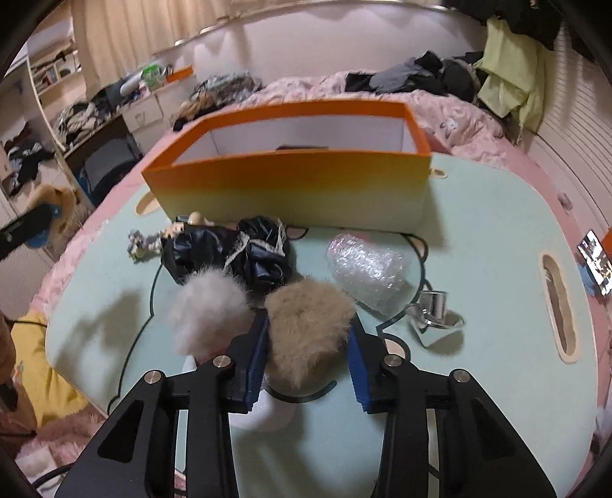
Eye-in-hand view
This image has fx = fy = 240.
- how far is the surface at (423, 338) from the surface at (134, 258) in real life
Reply in plain English.
- Straight-line distance, the surface at (134, 258) to the surface at (423, 338): 10.4 in.
- Tell me whether the surface at (340, 118) is closer to the camera than the surface at (423, 338). Return a boolean.
- False
- between the surface at (119, 243) and the surface at (357, 248) which is further from camera
Use a full sentence.
- Out of the surface at (119, 243) and the surface at (357, 248), the one further from the camera is the surface at (119, 243).
- What's the depth to the surface at (218, 108)? Use a full sentence.
- The surface at (218, 108) has a depth from the camera of 40.3 in.
- The surface at (134, 258) — depth? Use a full sentence.
- The image puts the surface at (134, 258) at a depth of 7.9 in.
- What is the direct line distance between the surface at (357, 248) and the surface at (378, 368)? Use a full sentence.
- distance from the surface at (357, 248) to the surface at (378, 368) is roughly 2.9 in
- What's the range from the camera to the surface at (378, 368)? Use a full sentence.
- The camera is separated from the surface at (378, 368) by 3.0 in.
- What's the as-the-crow-flies distance from the surface at (218, 108) to the surface at (119, 243)? Use a full sentence.
- The segment joining the surface at (218, 108) and the surface at (119, 243) has a length of 45.5 in.
